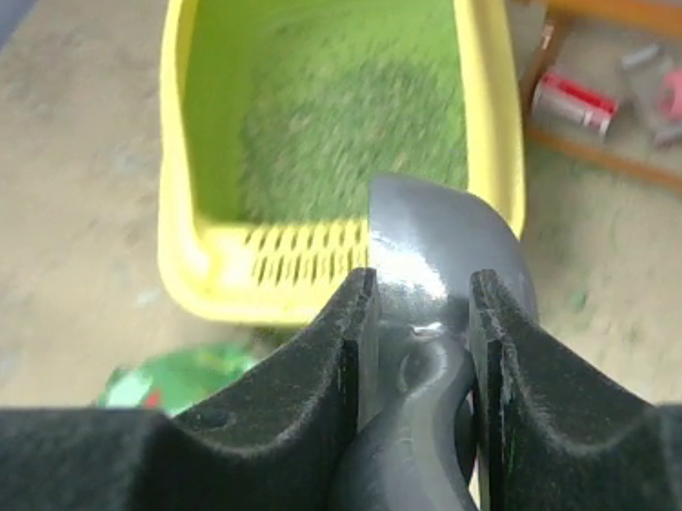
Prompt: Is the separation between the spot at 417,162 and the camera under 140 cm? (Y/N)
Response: Y

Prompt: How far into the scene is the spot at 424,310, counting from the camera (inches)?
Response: 5.8 in

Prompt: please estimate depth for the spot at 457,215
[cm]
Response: 16.6 cm

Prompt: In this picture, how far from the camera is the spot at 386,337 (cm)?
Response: 14.3 cm

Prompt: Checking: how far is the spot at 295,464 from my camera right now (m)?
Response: 0.065 m

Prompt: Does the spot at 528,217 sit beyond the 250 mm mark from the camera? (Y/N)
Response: Y

